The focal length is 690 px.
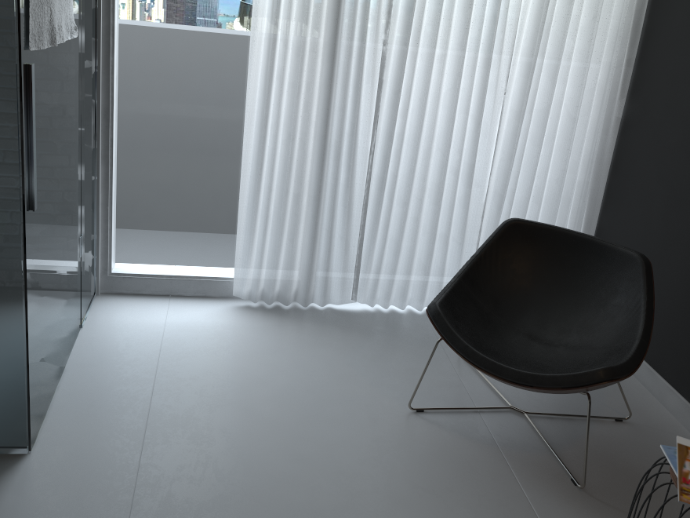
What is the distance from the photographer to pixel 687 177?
9.67 feet

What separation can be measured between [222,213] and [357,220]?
670 mm

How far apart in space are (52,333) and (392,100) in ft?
5.79

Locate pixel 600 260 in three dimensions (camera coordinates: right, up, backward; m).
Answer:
(1.05, 0.00, -2.89)

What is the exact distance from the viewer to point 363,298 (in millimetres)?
3583

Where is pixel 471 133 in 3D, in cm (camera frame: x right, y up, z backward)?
(61, 61, -333)

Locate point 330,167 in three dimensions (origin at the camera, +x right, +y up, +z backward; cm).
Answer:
(-7, 44, -330)

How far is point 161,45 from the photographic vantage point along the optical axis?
306cm

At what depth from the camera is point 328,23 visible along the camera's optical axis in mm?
3038

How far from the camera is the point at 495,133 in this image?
132 inches

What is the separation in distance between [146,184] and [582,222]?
7.19 ft

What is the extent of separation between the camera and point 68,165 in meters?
2.57

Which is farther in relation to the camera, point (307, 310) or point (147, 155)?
point (307, 310)

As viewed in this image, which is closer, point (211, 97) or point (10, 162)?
point (10, 162)

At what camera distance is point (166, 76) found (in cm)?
312

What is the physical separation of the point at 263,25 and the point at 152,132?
731 millimetres

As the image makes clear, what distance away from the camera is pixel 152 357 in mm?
2948

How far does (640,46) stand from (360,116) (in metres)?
1.38

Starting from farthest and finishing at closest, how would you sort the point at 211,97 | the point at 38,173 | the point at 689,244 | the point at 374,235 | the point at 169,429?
the point at 374,235 → the point at 211,97 → the point at 689,244 → the point at 169,429 → the point at 38,173

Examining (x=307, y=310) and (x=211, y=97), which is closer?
(x=211, y=97)

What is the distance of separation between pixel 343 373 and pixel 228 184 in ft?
3.55

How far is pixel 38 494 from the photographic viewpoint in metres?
2.17

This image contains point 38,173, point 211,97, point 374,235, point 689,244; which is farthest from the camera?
point 374,235
